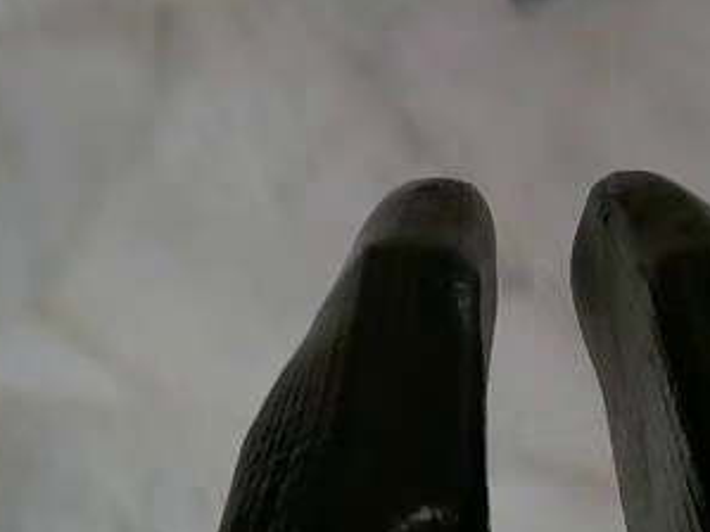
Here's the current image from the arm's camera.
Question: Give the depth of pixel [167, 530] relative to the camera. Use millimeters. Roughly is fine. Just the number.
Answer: 805

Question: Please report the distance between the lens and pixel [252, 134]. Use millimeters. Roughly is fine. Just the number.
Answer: 817

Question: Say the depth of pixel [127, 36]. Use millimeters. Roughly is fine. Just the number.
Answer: 860

